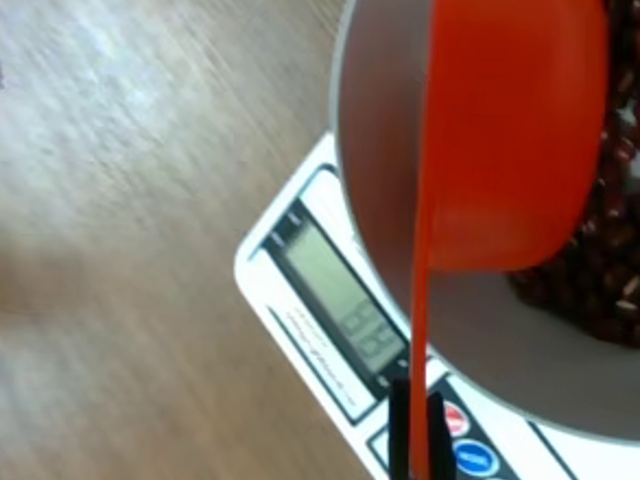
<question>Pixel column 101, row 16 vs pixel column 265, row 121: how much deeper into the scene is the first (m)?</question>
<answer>0.044 m</answer>
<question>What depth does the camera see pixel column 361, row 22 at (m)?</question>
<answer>0.145 m</answer>
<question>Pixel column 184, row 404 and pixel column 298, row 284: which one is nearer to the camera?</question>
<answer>pixel column 298, row 284</answer>
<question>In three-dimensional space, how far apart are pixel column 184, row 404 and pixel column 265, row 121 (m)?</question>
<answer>0.119 m</answer>
